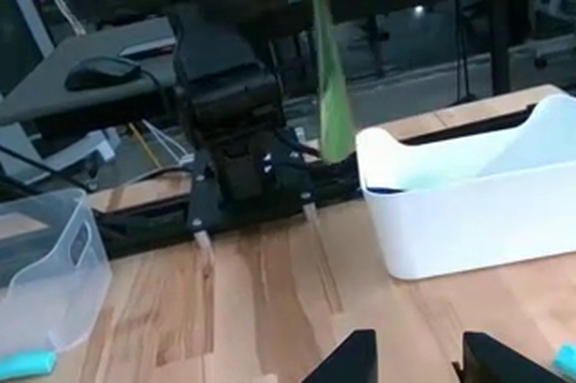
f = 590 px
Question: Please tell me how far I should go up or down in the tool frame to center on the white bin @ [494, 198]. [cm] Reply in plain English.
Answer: Shift 5.7 cm down.

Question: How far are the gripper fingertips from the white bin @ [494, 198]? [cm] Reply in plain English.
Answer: The gap is 32.5 cm.

